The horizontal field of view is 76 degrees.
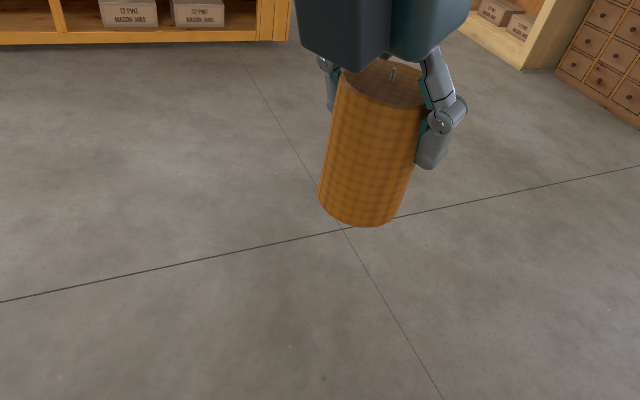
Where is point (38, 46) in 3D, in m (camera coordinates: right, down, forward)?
(-1.600, -0.873, 2.352)

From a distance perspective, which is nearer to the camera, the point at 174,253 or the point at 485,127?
the point at 174,253

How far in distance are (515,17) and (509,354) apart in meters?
2.97

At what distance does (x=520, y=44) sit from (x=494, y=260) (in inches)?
92.62

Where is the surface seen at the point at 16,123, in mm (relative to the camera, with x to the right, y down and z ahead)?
(-1339, -337, 1824)

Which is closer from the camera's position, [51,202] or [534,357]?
[534,357]

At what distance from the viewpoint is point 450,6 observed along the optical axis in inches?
6.12

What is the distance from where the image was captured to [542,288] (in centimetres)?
157.8

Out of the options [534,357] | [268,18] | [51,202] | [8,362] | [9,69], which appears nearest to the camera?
[8,362]

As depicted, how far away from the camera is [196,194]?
1668mm

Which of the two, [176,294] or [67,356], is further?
[176,294]

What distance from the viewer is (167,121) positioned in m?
2.01

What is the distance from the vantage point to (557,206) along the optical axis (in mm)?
1979

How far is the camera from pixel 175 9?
247.2 centimetres

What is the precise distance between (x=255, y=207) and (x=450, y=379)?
0.93 m

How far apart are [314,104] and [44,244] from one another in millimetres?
1478

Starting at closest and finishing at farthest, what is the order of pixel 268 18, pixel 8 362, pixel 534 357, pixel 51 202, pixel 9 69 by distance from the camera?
pixel 8 362, pixel 534 357, pixel 51 202, pixel 9 69, pixel 268 18

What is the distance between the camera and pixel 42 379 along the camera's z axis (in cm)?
108.0

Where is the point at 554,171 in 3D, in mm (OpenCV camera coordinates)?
(1250, -152, 2205)

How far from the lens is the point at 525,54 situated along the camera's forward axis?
10.266 ft

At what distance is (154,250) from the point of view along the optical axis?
56.50 inches

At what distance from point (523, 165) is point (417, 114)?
7.407 ft

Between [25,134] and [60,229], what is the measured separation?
629mm
